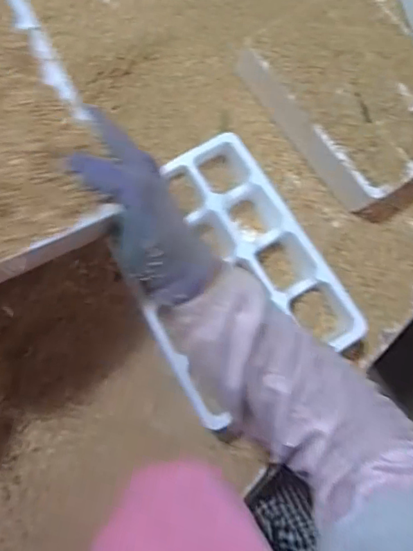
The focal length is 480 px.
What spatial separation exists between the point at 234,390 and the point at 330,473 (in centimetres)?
8.0

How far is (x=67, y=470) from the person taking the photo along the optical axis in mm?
534

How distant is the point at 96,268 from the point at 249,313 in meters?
0.257

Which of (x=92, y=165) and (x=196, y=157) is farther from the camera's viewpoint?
(x=196, y=157)

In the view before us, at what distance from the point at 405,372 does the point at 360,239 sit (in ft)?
3.070

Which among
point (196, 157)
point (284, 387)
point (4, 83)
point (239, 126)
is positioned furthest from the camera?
point (239, 126)

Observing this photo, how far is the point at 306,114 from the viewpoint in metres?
0.553

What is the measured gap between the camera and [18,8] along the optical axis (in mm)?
348

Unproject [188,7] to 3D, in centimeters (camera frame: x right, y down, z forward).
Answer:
(-2.1, -38.2, 61.6)

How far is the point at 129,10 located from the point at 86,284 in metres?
0.391

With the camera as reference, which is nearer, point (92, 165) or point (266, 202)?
point (92, 165)

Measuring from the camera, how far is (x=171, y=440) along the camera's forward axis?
0.562 meters

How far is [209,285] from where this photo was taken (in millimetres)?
366

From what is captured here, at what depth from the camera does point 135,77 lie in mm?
592

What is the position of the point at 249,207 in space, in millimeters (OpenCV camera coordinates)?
(47, -85, 575)

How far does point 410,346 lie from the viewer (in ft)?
4.848

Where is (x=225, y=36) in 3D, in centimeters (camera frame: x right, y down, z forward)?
(3.0, -33.4, 62.0)

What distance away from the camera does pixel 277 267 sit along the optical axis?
57.3 cm

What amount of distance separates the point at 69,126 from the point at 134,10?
1.276 ft

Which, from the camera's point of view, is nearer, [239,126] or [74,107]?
[74,107]

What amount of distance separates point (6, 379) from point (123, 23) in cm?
46.6

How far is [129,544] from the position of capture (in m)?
0.295

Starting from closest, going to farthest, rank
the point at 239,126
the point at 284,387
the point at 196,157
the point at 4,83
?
the point at 4,83
the point at 284,387
the point at 196,157
the point at 239,126
